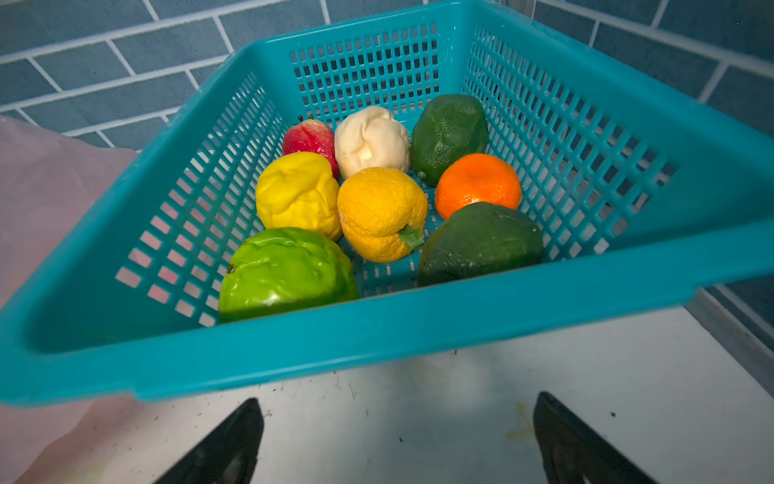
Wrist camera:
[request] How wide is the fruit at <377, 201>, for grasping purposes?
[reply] I'd put it at 2.3 inches.
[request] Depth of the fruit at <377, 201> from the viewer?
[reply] The camera is 6.6 inches from the fruit at <377, 201>.
